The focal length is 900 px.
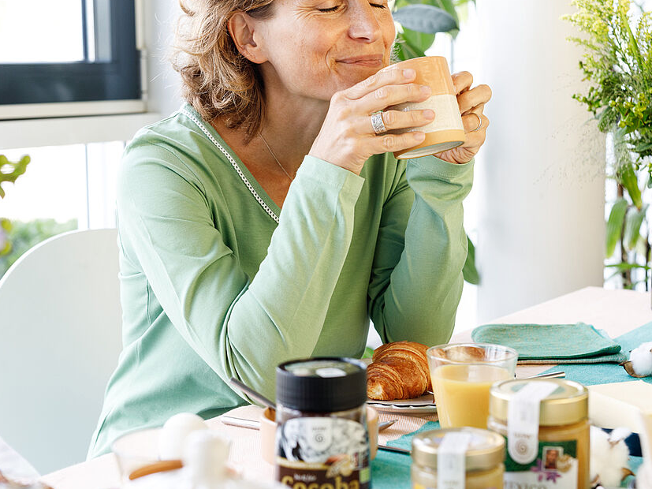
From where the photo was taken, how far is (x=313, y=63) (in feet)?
4.45

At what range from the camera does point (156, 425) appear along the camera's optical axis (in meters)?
1.29

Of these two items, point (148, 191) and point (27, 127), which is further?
point (27, 127)

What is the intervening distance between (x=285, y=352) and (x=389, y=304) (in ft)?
1.31

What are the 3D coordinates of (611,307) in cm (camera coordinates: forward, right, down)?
(168, 54, 12)

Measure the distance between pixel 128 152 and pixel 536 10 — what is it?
4.09 ft

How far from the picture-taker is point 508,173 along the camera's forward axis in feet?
7.47

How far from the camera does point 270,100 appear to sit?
1.52 m

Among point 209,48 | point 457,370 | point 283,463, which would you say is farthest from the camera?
point 209,48

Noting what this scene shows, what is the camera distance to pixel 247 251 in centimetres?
140

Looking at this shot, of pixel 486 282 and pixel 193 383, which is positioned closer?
pixel 193 383

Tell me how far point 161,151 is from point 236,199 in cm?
15

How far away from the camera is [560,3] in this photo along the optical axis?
2.17 meters

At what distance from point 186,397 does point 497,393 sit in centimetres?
68

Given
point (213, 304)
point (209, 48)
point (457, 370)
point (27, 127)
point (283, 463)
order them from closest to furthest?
point (283, 463), point (457, 370), point (213, 304), point (209, 48), point (27, 127)

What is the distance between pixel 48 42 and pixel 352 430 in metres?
1.83

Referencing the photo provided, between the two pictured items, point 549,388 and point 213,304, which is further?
point 213,304

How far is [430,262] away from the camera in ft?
4.75

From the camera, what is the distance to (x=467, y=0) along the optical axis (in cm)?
267

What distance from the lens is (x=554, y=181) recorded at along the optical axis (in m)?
2.23

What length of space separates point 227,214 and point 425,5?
1165 mm

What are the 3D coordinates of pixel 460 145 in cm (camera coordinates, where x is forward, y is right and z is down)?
(127, 19, -14)

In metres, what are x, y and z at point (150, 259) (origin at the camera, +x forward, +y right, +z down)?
(1.21, -0.23, 0.02)
